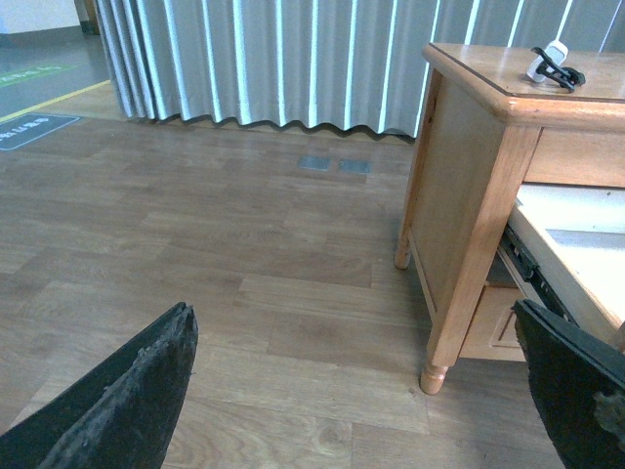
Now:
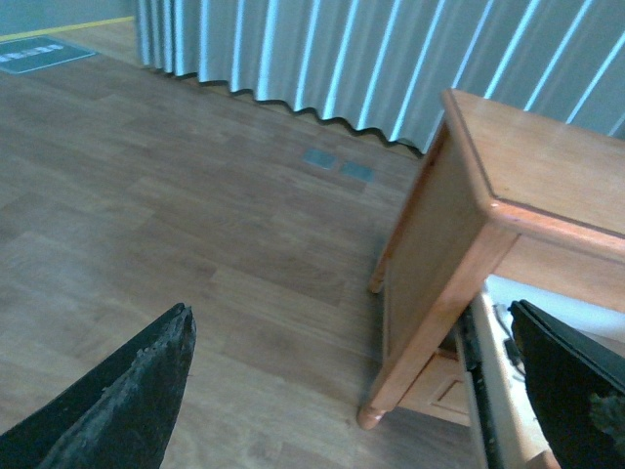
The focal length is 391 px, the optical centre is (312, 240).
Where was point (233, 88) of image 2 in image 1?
[217, 118]
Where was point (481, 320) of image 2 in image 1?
[526, 230]
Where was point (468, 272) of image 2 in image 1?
[500, 184]
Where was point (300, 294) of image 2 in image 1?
[330, 284]
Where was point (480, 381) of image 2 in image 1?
[544, 284]
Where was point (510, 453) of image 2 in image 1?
[597, 328]
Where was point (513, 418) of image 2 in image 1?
[590, 296]
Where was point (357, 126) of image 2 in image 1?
[344, 126]
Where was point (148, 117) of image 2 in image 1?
[143, 161]
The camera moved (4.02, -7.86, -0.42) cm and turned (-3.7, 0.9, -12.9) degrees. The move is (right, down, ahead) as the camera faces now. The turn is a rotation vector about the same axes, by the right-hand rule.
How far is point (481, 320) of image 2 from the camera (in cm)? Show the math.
Match in image 1: (526, 230)
Lens distortion: small
Without the rotation = (526, 230) rotated by (3.7, -0.9, 12.9) degrees = (518, 252)
Shift in y = 252 - 320 = -68 px
Pixels from centre = 252 - 240 = 12 px
Depth = (focal length * move down - pixels from centre * move ahead) / shift = (391 * (-7.86) - 12 * (-0.42)) / (-68) = (-3073.26 - (-5.04)) / (-68) = -3068.22 / (-68) = 45.1 cm
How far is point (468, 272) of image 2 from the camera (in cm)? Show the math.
Match in image 1: (500, 184)
Lens distortion: small
Without the rotation = (500, 184) rotated by (3.7, -0.9, 12.9) degrees = (505, 202)
Shift in y = 202 - 272 = -70 px
Pixels from centre = 202 - 240 = -38 px
Depth = (focal length * move down - pixels from centre * move ahead) / shift = (391 * (-7.86) - (-38) * (-0.42)) / (-70) = (-3073.26 - 15.96) / (-70) = -3089.22 / (-70) = 44.1 cm
